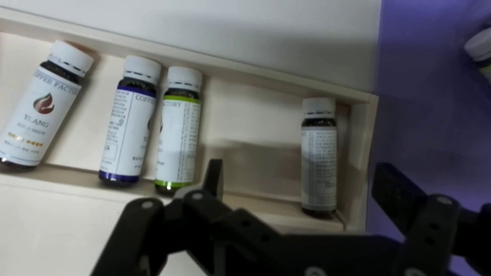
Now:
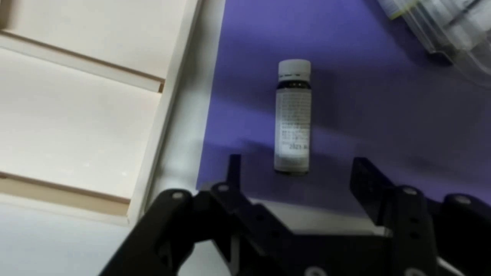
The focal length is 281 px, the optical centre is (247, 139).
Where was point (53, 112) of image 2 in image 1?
hidden
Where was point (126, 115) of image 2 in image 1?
hidden
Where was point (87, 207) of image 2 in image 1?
out of view
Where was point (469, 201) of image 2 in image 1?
on the gripper
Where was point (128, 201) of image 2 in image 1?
out of view
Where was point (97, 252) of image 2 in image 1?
out of view
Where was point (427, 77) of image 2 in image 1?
out of view
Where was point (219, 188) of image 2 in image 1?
on the gripper
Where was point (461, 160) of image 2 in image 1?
out of view
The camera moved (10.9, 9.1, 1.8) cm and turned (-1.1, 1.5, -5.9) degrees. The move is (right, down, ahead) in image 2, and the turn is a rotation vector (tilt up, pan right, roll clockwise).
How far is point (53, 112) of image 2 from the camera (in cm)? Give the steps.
Match in image 1: hidden, so can't triangulate
Depth ≈ 18.6 cm
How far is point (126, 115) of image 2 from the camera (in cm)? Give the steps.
Match in image 1: hidden, so can't triangulate
Depth ≈ 19.2 cm
